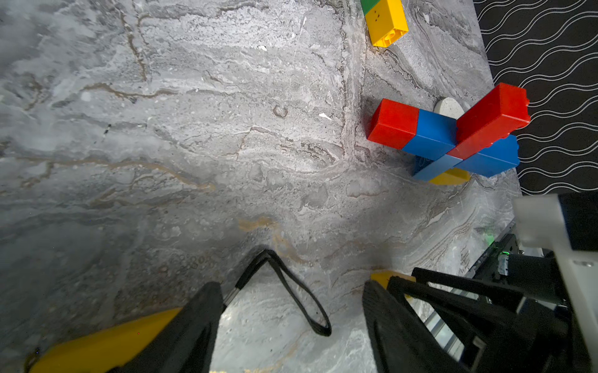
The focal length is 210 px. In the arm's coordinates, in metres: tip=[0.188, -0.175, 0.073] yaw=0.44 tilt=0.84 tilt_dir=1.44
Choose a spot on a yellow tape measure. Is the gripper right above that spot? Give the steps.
Yellow tape measure: pixel (103, 343)
Going straight down, the gripper lands at: (250, 270)
Offset right in the image ≈ -0.072 m
Offset up in the image ≈ -0.019 m
Image right, in the arm's axes = (cos(yaw), sin(yaw)) = (cos(0.44), sin(0.44)) = (0.905, 0.426)
Image up, in the arm's axes = (-sin(yaw), cos(yaw)) = (-0.426, 0.905)
Move = offset right × image right + offset up × image up = -0.072 × (0.905, 0.426) + (-0.019) × (-0.426, 0.905) = (-0.057, -0.048) m
New position = tip + move = (0.188, -0.175) + (-0.057, -0.048) = (0.131, -0.223) m
Distance to move = √((-0.057)² + (-0.048)²) = 0.075 m
Lined up (within 0.02 m)? 0.075 ≥ 0.02, so no
